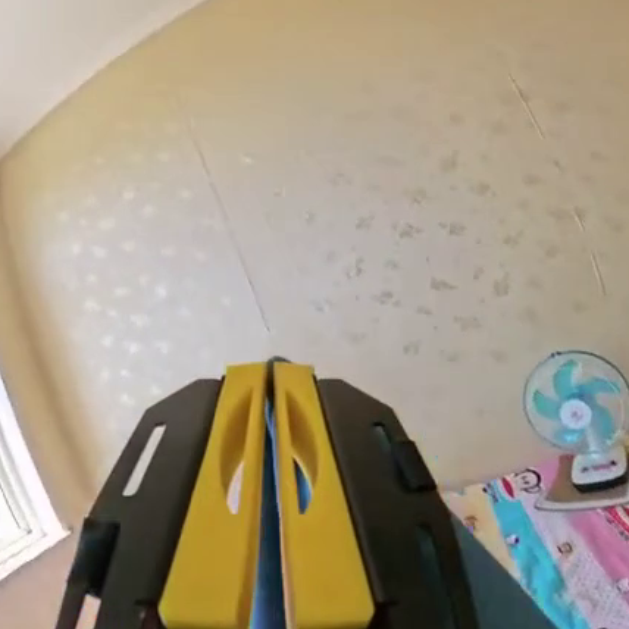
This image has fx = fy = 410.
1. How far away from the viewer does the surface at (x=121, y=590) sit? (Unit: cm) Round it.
5 centimetres.
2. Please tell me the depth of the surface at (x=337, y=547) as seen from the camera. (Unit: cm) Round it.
6 centimetres.
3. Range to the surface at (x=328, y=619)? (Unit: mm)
53 millimetres.
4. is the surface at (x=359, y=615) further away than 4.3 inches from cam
No.
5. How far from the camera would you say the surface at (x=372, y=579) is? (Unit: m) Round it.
0.06 metres.
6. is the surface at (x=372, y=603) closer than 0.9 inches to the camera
No.
